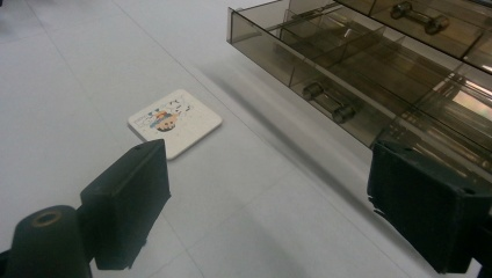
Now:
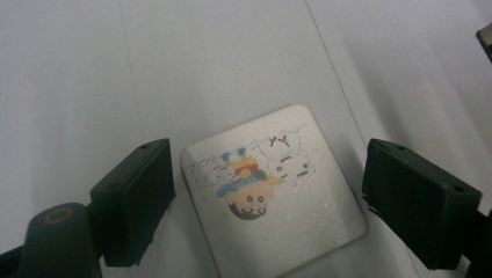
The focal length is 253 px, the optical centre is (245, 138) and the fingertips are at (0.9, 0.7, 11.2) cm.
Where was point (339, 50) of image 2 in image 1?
[193, 69]
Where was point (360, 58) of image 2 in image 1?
[204, 70]
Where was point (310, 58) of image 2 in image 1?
[180, 74]
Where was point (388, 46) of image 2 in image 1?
[215, 64]
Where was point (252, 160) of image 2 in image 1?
[163, 111]
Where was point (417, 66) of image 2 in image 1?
[230, 67]
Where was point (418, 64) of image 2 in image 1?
[230, 66]
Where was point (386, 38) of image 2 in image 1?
[214, 61]
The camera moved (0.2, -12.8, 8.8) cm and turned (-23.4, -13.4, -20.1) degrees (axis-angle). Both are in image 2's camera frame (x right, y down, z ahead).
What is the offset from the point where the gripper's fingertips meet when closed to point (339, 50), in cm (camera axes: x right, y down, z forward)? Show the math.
Match in image 1: (193, 69)
Lens distortion: small
Without the rotation = (193, 69) rotated by (23.4, 13.4, 20.1) degrees = (301, -68)
Disparity in y = -68 - 50 = -118 px
Pixels from centre = -68 - 138 = -206 px
Depth = (focal length * move down - pixels from centre * move ahead) / disparity = (253 * (-12.8) - (-206) * 8.8) / (-118) = (-3238.4 - (-1812.8)) / (-118) = -1425.6 / (-118) = 12.1 cm
Right of the camera = (x - centre x) * depth / focal length = (339 - 245) * 12.1 / 253 = 4.5 cm
Down from the camera = (y - centre y) * depth / focal length = (50 - 138) * 12.1 / 253 = -4.2 cm
Offset = (right, down, depth) - fingertips = (4.5, -4.2, 12.1) - (0.9, 0.7, 11.2) = (3.6, -4.9, 0.9) cm
Between the fingers? no
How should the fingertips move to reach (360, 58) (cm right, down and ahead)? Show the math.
Match in image 1: (204, 70)
Lens distortion: small
Without the rotation = (204, 70) rotated by (23.4, 13.4, 20.1) degrees = (314, -63)
Disparity in y = -63 - 58 = -121 px
Pixels from centre = -63 - 138 = -201 px
Depth = (focal length * move down - pixels from centre * move ahead) / disparity = (253 * (-12.8) - (-201) * 8.8) / (-121) = (-3238.4 - (-1768.8)) / (-121) = -1469.6 / (-121) = 12.1 cm
Right of the camera = (x - centre x) * depth / focal length = (360 - 245) * 12.1 / 253 = 5.5 cm
Down from the camera = (y - centre y) * depth / focal length = (58 - 138) * 12.1 / 253 = -3.8 cm
Offset = (right, down, depth) - fingertips = (5.5, -3.8, 12.1) - (0.9, 0.7, 11.2) = (4.6, -4.5, 0.9) cm
Between the fingers? no
